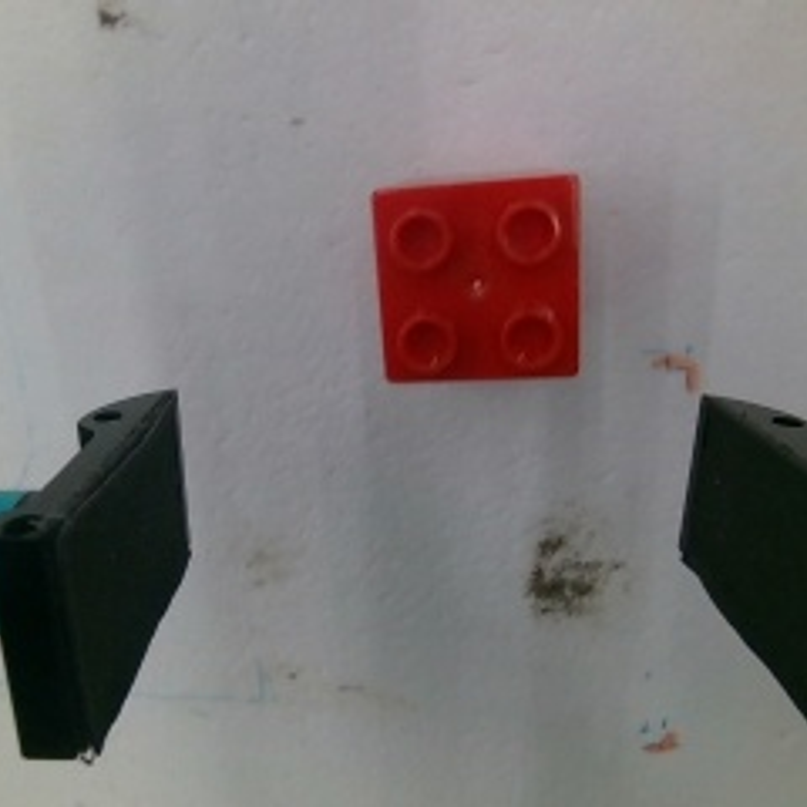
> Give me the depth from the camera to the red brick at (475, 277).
11.2 cm
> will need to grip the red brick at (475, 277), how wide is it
3.1 cm
